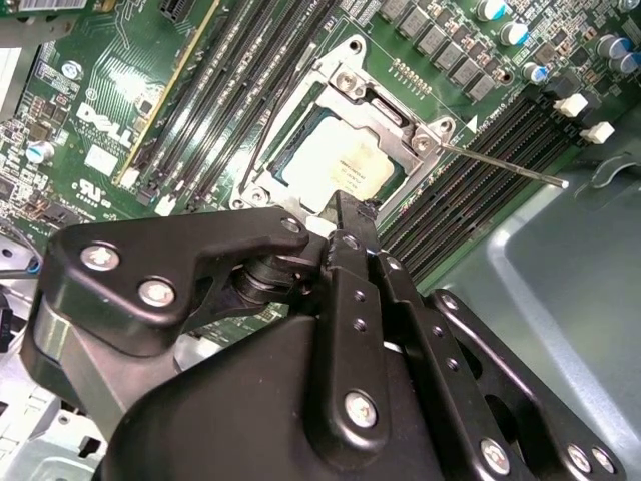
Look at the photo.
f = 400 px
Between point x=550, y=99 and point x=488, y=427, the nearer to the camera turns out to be point x=488, y=427.
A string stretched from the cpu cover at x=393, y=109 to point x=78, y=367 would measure 16 cm.
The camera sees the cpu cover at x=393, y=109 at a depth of 18 cm.
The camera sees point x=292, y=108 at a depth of 18 cm.
